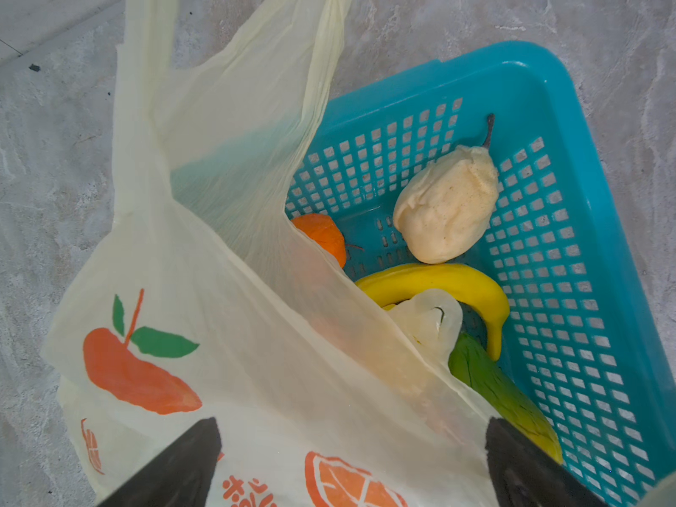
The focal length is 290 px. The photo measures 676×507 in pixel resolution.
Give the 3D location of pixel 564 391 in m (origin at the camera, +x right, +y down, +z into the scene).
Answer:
(0.173, 0.099, 0.202)

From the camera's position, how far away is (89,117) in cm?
30.2

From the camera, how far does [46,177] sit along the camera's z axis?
305mm

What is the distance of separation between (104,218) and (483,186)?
1.129 feet

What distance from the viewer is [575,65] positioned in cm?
24.5

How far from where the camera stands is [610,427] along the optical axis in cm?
17.3

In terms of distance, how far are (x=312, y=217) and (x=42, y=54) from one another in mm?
323

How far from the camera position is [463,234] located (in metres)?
0.20

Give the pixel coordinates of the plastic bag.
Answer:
(222, 329)

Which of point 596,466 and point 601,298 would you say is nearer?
point 601,298

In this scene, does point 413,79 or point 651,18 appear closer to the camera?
point 413,79

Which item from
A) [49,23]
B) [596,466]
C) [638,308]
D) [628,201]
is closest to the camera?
[638,308]

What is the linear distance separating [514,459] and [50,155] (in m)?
0.43

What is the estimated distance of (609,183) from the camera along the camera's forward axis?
0.777ft

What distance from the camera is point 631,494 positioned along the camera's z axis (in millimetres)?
169

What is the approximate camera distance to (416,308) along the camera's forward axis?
0.19 meters

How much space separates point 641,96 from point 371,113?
25.6cm

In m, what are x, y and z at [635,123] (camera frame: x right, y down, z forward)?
(0.257, -0.105, 0.237)
